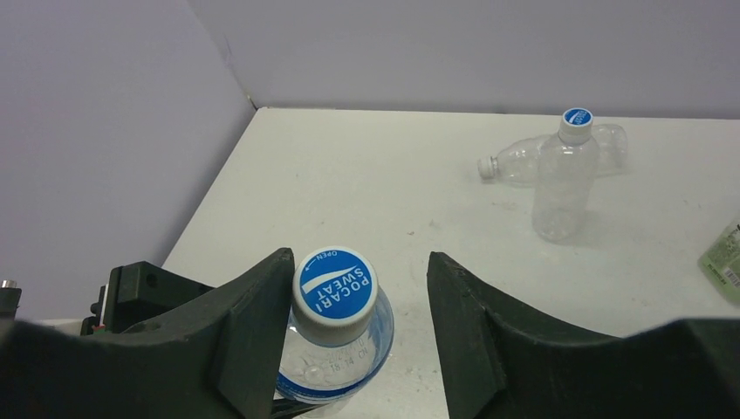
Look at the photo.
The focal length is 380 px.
- Moving leftward in the image from the plain bottle at (569,152), is the gripper heading away from or toward the blue-labelled bottle at (340,322)?
a) away from
b) toward
- b
- If image x increased to the left instead, would the x of the plain bottle at (569,152) minus the x of the blue-labelled bottle at (340,322) be negative or positive?
a) positive
b) negative
- b
- To make 'the plain bottle at (569,152) is ___ the camera than the blue-labelled bottle at (340,322)' false, which would you put in the blank, farther from or closer to?
a) closer to
b) farther from
- a
